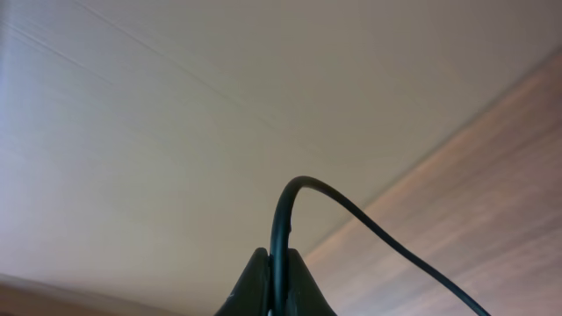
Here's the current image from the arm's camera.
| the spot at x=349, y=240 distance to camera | 68 cm |
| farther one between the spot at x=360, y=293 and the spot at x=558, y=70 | the spot at x=360, y=293 |
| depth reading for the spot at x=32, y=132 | 54 cm |
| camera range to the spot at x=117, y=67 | 47 cm |
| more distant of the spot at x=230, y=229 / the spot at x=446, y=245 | the spot at x=230, y=229 |
